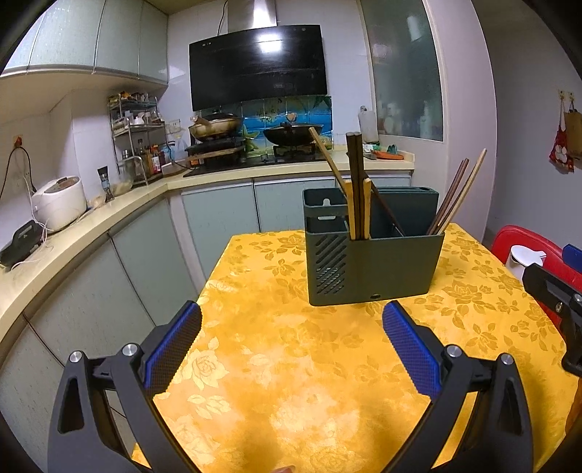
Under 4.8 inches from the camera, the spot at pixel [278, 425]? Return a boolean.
False

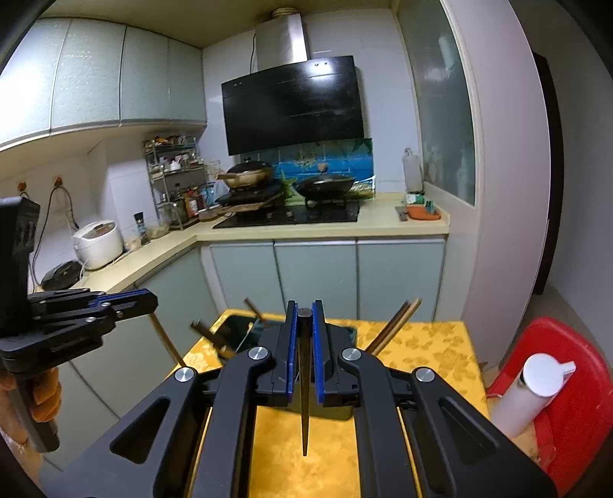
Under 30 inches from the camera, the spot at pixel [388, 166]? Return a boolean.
False

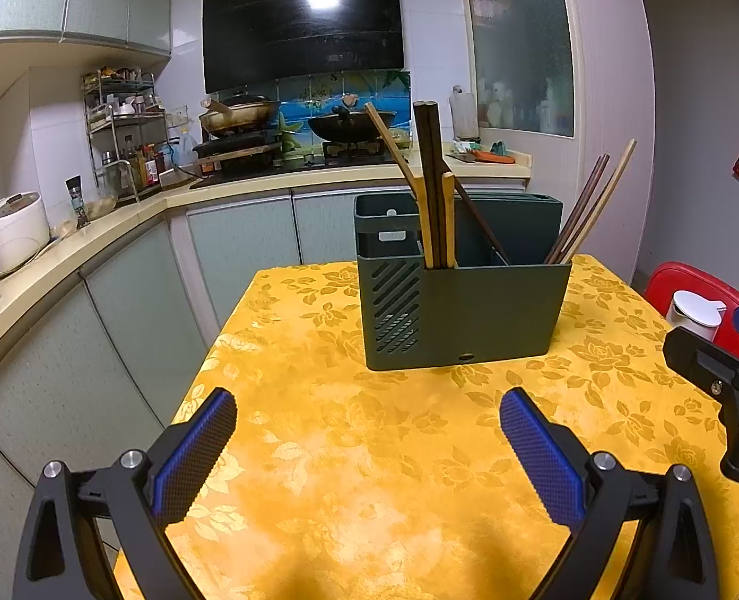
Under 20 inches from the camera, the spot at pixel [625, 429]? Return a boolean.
True

